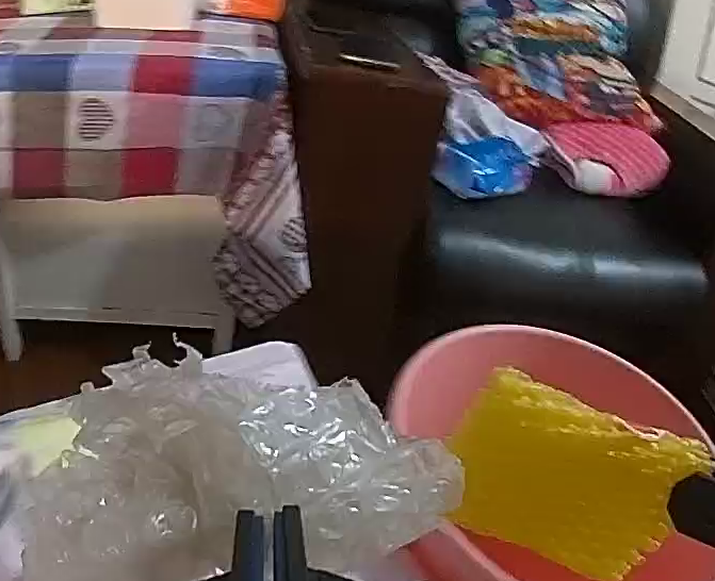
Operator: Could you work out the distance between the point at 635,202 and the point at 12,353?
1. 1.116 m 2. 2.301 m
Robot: 1
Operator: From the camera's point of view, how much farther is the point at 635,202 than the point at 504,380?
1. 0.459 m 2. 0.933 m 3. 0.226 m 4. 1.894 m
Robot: 2
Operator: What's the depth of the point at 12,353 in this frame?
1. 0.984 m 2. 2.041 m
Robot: 1
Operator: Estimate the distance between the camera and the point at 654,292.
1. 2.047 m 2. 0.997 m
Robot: 2
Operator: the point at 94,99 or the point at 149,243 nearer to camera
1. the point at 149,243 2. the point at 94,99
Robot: 2
